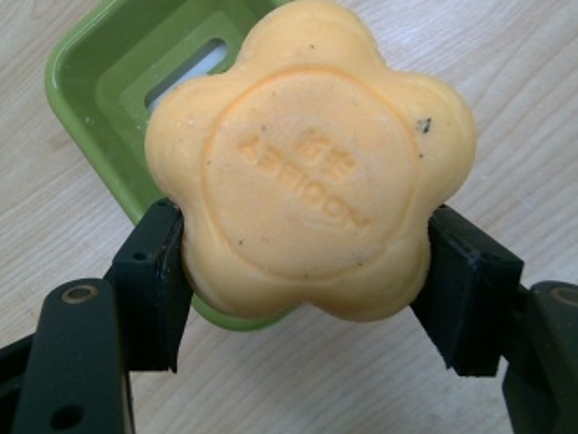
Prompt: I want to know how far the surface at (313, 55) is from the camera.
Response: 6.5 cm.

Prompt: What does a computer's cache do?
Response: It keeps frequently used data close at hand so it can be accessed faster.

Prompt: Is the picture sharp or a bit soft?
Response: A bit soft

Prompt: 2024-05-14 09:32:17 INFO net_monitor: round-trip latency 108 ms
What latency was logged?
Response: The logged latency was 108 ms.

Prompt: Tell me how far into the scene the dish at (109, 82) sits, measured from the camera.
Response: 15.1 cm.

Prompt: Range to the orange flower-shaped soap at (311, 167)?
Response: 6.5 cm.

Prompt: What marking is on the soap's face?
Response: Embossed lettering inside a circle

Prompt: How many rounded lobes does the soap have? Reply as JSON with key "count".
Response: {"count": 5}

